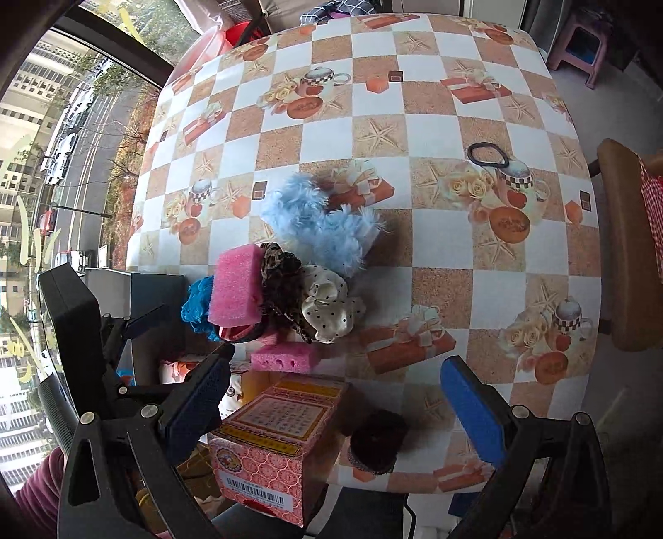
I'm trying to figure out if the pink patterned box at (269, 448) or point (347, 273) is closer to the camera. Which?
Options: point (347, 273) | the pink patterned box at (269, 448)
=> the pink patterned box at (269, 448)
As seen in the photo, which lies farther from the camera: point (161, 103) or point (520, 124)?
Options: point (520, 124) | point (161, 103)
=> point (161, 103)
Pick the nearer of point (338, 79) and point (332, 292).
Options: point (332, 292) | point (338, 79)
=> point (332, 292)
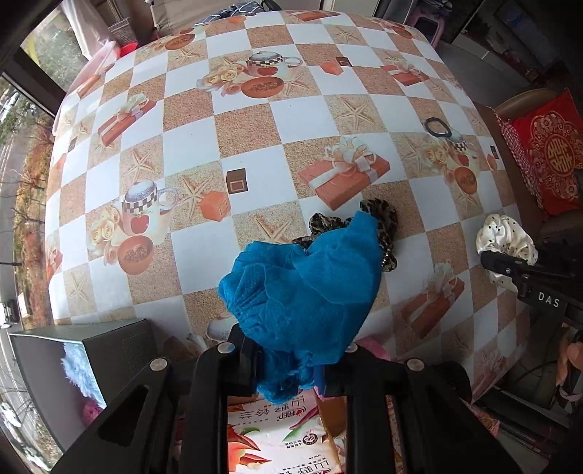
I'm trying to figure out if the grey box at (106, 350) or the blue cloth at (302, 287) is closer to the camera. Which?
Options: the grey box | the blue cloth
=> the blue cloth
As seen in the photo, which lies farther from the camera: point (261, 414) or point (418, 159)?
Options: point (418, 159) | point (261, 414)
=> point (418, 159)
